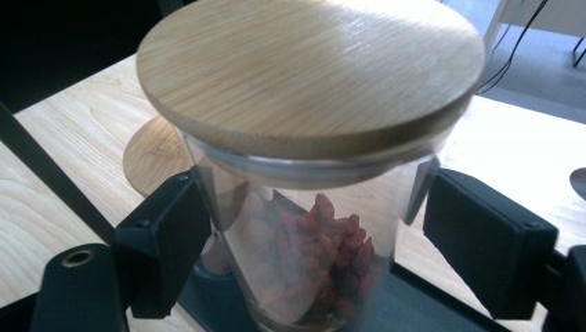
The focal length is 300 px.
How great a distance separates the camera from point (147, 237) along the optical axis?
0.06 metres

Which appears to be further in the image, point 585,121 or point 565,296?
point 585,121

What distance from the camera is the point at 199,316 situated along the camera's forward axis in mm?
174

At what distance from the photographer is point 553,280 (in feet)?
0.20

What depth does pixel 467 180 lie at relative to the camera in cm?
8.2

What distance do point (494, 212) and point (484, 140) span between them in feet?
0.84

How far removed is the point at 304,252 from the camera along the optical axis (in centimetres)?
7.5

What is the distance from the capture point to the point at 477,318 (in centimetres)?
16.2

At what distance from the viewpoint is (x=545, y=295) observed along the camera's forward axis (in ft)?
0.21

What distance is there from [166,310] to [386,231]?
2.19 inches

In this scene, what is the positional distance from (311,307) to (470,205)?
61 millimetres

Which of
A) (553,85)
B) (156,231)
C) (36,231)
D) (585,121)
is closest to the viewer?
(156,231)

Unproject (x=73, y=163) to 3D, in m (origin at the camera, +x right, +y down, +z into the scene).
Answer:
(-0.210, -0.002, 0.286)

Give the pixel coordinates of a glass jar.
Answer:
(311, 275)

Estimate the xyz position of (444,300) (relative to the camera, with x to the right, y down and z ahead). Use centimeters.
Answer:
(8.6, 7.7, 16.9)

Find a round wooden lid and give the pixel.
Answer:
(311, 68)

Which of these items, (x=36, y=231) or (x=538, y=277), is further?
(x=36, y=231)

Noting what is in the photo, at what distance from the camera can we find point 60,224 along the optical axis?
0.787 feet

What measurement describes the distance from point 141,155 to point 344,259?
0.344 feet
